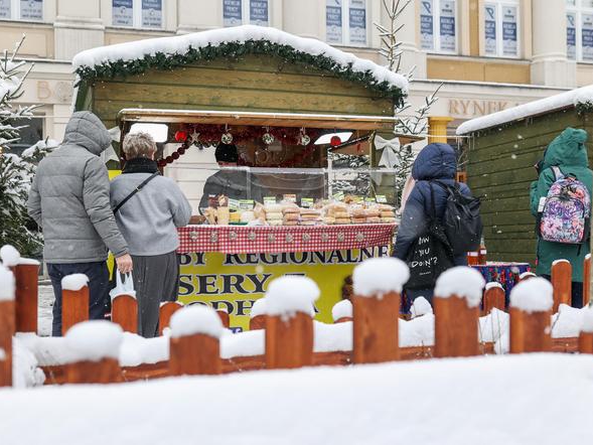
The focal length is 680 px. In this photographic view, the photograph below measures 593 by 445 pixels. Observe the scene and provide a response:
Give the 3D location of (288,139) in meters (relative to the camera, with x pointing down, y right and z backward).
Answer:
(-1.14, -0.11, -9.36)

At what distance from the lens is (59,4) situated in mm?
15583

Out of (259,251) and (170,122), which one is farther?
(170,122)

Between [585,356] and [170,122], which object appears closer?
[585,356]

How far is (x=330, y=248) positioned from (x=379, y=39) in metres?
13.2

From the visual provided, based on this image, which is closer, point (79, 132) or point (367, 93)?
point (79, 132)

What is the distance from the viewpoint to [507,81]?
19555 mm

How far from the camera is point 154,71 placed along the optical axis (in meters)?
7.53

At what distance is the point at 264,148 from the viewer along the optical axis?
10117 millimetres

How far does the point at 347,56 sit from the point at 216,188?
264cm

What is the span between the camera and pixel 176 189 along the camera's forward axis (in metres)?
4.61

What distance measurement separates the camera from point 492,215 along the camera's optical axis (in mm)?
11141

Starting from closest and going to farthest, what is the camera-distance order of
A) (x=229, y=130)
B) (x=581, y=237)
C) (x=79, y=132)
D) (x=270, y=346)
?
(x=270, y=346) < (x=79, y=132) < (x=581, y=237) < (x=229, y=130)

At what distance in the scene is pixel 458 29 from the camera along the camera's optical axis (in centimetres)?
1938

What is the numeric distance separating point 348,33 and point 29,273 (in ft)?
56.8

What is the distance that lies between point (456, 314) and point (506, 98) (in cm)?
1885

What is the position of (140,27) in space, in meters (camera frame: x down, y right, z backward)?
(-4.70, -3.76, -16.41)

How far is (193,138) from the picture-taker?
8.99m

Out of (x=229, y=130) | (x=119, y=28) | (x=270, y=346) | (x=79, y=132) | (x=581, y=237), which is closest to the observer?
(x=270, y=346)

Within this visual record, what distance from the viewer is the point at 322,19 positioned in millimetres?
17831

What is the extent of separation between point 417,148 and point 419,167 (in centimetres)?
1321

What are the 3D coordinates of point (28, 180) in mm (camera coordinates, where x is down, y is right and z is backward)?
(-477, -3057, -7741)

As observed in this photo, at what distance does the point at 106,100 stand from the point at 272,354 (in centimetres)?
646
